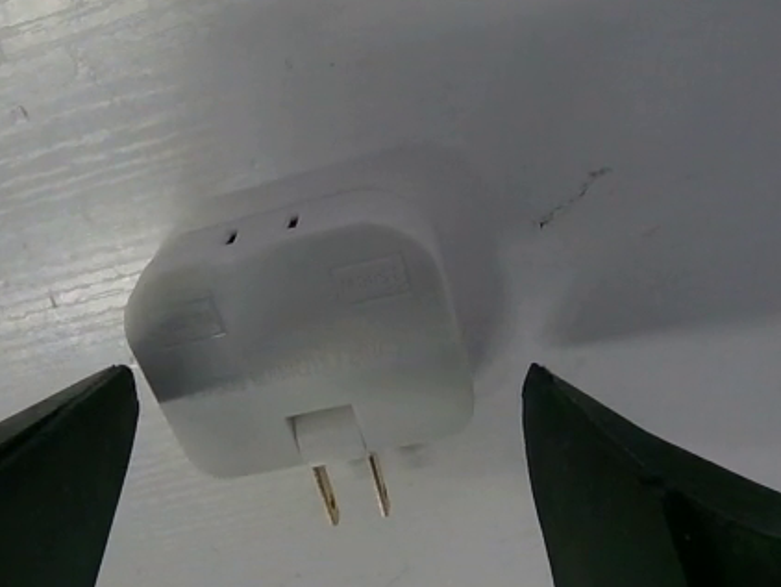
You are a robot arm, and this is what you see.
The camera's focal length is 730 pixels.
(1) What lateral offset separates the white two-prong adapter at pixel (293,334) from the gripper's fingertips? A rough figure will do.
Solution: left by 6 mm
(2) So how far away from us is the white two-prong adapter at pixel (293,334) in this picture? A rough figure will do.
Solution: 138 mm
